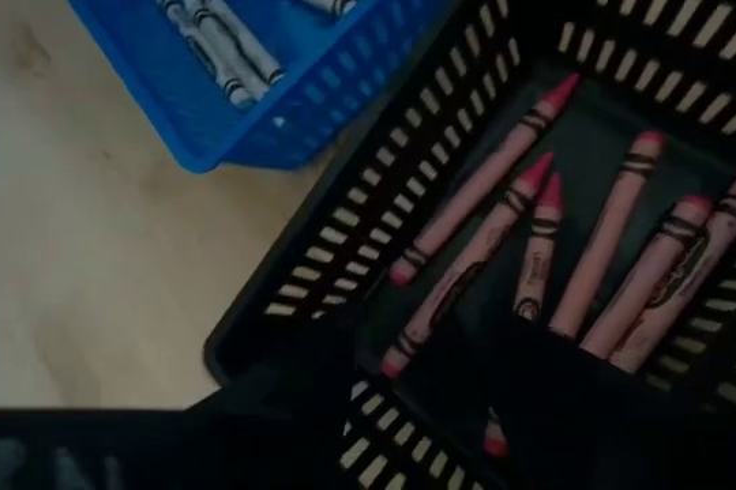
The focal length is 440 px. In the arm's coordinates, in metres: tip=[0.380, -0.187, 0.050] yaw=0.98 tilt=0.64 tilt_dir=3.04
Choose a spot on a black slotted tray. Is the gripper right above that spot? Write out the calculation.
Black slotted tray: pixel (350, 259)
Where the gripper would land: (455, 329)
Gap right in the picture ~ -0.029 m
Gap up in the picture ~ 0.022 m
Picture right, in the arm's axes = (cos(yaw), sin(yaw)) = (cos(0.98), sin(0.98)) = (0.557, 0.830)
Picture up, in the arm's axes = (-sin(yaw), cos(yaw)) = (-0.830, 0.557)
Move = gap right * picture right + gap up * picture up = -0.029 * (0.557, 0.830) + 0.022 * (-0.830, 0.557) = (-0.034, -0.012) m
Target = tip + move = (0.380, -0.187) + (-0.034, -0.012) = (0.346, -0.199) m
Distance to move = sqrt((-0.034)**2 + (-0.012)**2) = 0.036 m
Lined up (within 0.02 m)? 0.036 >= 0.02, so no
